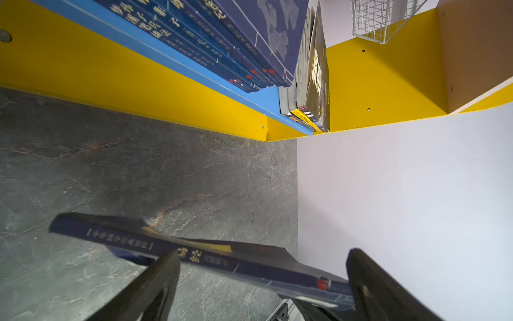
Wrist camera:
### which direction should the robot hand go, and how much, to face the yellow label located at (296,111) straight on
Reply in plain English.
Aiming the tool tip at the yellow label located at (296,111) without moving forward requires 6.2 centimeters to the right and 2.1 centimeters up.

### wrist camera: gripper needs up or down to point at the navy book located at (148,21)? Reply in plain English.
To point straight at the navy book located at (148,21), the robot's hand shifts in its camera picture up.

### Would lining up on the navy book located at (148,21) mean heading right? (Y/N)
N

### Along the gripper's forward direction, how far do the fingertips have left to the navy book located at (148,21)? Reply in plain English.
For the fingertips to be even with the navy book located at (148,21), the arm must advance 6.3 centimeters.

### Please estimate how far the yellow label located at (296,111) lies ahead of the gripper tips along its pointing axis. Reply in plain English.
Measured along the approach axis, the fingertips are short of the yellow label located at (296,111) by 22.5 centimeters.

